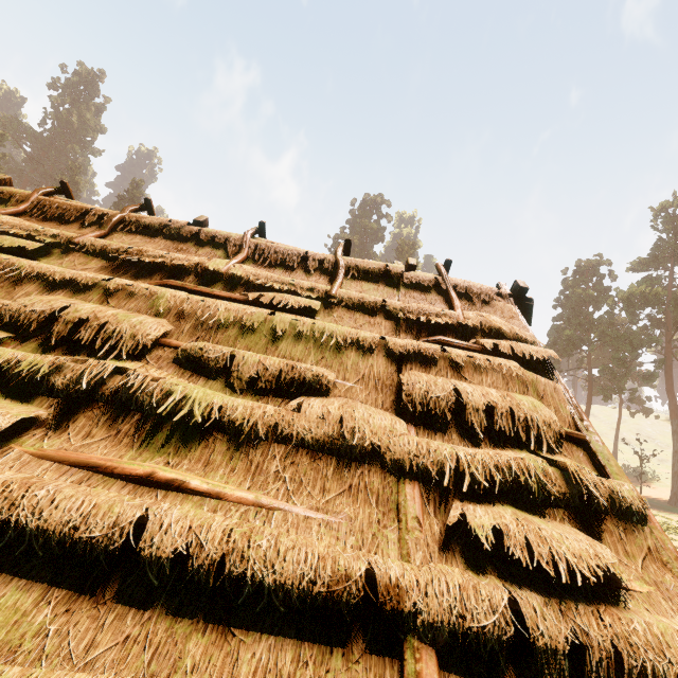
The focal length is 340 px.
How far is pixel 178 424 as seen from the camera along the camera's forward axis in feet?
9.46

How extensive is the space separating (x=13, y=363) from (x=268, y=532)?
109 inches

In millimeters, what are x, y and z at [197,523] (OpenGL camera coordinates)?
(-880, -1150, -2109)

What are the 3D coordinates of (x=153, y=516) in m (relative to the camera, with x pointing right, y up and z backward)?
(-1.15, -1.10, -2.11)

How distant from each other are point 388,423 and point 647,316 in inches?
2060

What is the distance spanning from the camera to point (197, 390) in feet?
10.0

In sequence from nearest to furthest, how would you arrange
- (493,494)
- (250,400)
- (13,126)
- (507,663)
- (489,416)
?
1. (507,663)
2. (493,494)
3. (250,400)
4. (489,416)
5. (13,126)

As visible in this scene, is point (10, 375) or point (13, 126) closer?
point (10, 375)

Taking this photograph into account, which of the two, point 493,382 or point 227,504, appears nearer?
point 227,504

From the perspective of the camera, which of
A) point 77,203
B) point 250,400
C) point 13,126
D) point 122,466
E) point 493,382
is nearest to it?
point 122,466

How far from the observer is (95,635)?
5.75ft

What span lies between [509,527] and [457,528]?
37 centimetres

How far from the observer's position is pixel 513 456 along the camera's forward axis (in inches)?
119

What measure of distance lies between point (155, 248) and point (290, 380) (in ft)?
12.5

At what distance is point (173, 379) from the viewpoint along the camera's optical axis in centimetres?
325

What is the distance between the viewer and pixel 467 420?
11.7 feet

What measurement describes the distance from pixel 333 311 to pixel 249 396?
201 centimetres

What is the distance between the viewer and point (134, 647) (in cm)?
174

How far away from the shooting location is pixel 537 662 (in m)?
1.98

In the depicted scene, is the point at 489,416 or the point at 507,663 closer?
the point at 507,663

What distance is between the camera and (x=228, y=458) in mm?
2738

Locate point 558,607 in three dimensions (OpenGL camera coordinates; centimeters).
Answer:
(133, -162, -205)

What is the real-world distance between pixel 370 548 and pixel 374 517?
0.87 feet
